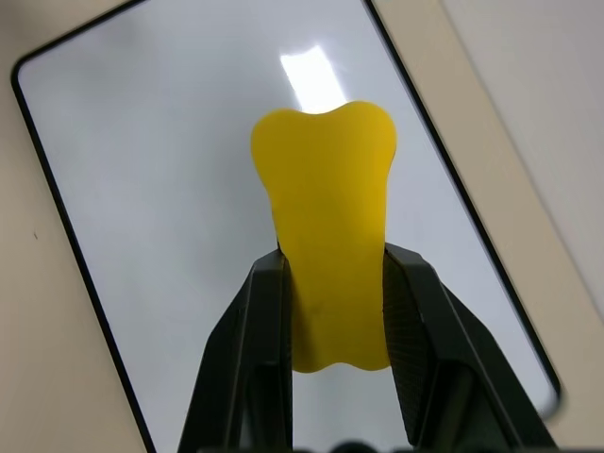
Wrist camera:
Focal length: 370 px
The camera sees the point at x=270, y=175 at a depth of 94 mm.
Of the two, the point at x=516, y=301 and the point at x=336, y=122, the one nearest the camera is the point at x=336, y=122.
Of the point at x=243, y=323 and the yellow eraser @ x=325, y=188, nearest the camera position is the point at x=243, y=323.
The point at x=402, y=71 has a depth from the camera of 203 mm.
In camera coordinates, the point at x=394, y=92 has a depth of 202 mm.
